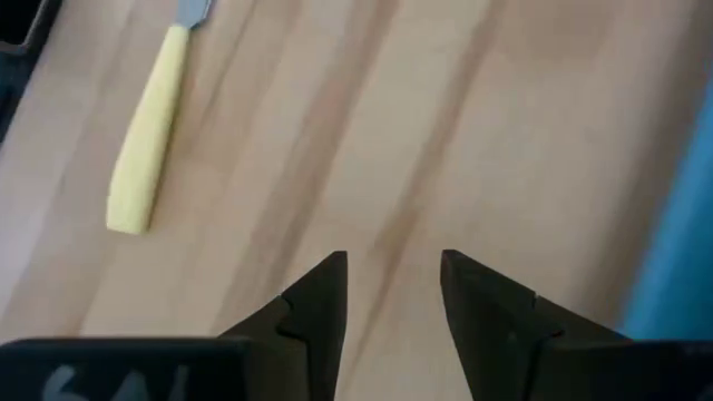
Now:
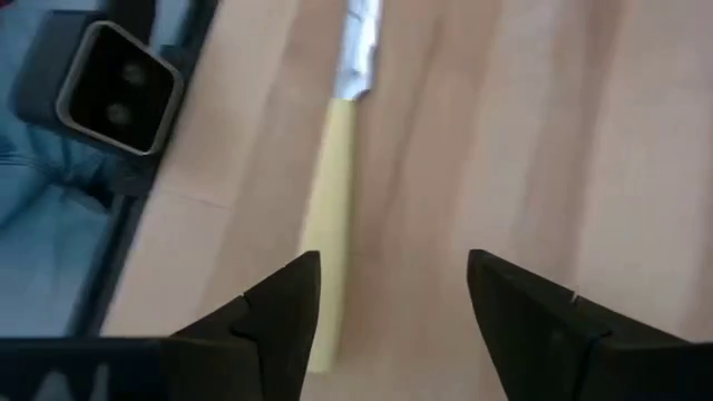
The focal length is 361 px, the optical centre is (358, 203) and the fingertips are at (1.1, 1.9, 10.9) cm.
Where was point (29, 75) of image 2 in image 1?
out of view
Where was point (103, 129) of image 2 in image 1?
out of view
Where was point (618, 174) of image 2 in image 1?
[371, 119]
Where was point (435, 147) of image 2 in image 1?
[246, 75]
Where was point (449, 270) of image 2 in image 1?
[244, 173]
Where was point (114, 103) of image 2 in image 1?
out of view
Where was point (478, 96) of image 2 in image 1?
[287, 39]
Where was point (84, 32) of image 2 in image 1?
out of view
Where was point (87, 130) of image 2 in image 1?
out of view
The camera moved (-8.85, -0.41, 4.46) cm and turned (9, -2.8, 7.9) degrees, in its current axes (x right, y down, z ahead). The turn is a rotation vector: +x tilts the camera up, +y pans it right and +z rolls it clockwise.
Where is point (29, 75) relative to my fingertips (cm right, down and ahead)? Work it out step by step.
Match in image 1: out of view, so can't triangulate
Depth by eye ≈ 13.4 cm
Right of the camera ≈ -12.4 cm
Down from the camera ≈ -4.8 cm
From the fingertips = (right, down, depth) - fingertips = (-12.4, -4.8, 13.4) - (1.1, 1.9, 10.9) = (-13.5, -6.7, 2.5) cm
Between the fingers? no
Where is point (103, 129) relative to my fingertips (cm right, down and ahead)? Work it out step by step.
Match in image 1: out of view, so can't triangulate
Depth by eye ≈ 14.4 cm
Right of the camera = (x - centre x) × depth / focal length = (103 - 358) × 14.4 / 361 = -10.2 cm
Down from the camera = (y - centre y) × depth / focal length = (129 - 203) × 14.4 / 361 = -3.0 cm
From the fingertips = (right, down, depth) - fingertips = (-10.2, -3.0, 14.4) - (1.1, 1.9, 10.9) = (-11.3, -4.9, 3.5) cm
Between the fingers? no
